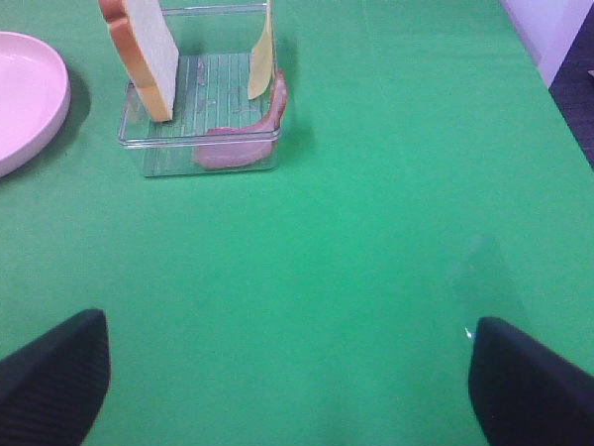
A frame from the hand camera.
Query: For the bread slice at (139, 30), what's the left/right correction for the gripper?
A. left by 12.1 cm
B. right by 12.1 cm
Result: A.
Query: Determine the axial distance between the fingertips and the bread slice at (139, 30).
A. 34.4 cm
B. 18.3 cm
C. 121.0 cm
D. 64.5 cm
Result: A.
